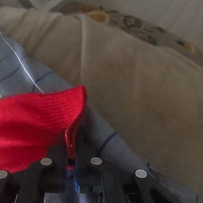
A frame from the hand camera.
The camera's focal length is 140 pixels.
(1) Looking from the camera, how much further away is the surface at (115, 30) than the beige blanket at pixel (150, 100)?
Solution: Approximately 69 mm.
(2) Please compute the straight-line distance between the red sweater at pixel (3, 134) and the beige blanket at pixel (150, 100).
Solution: Approximately 150 mm.
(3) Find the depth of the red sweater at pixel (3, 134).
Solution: Approximately 119 mm.
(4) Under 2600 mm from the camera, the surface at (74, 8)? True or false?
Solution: True.
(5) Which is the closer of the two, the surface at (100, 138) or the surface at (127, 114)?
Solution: The surface at (100, 138).
